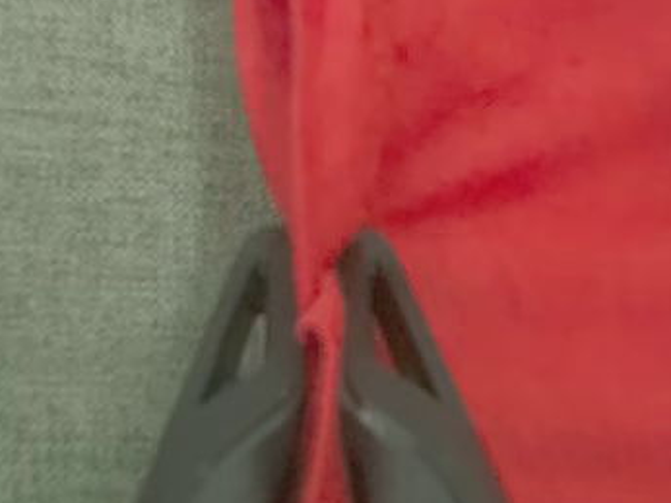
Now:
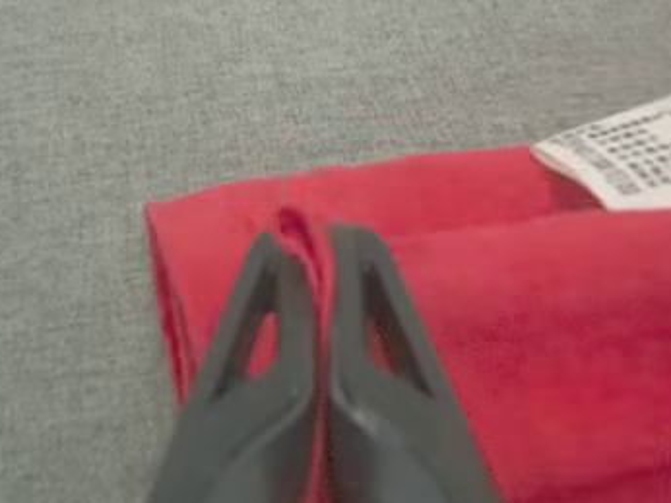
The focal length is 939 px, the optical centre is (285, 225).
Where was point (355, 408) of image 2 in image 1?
on the gripper
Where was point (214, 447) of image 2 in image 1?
on the gripper
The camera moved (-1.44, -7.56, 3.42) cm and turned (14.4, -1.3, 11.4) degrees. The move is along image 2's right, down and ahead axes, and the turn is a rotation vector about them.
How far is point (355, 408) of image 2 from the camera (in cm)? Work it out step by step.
Match in image 1: it moves with the camera, so can't triangulate
Estimated depth ≈ 7.9 cm
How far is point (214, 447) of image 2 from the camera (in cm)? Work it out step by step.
Match in image 1: it moves with the camera, so can't triangulate
Estimated depth ≈ 7.6 cm
